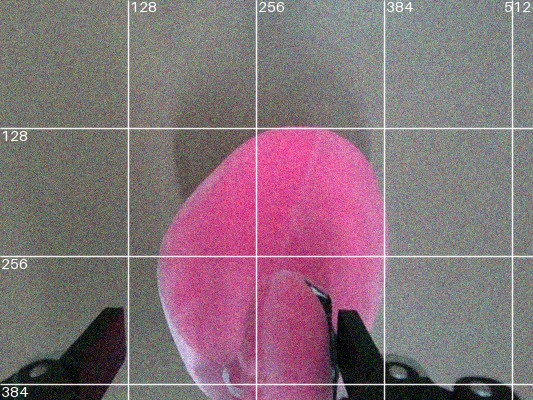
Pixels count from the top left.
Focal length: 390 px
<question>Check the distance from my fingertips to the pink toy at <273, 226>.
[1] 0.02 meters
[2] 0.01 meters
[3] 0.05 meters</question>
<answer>3</answer>
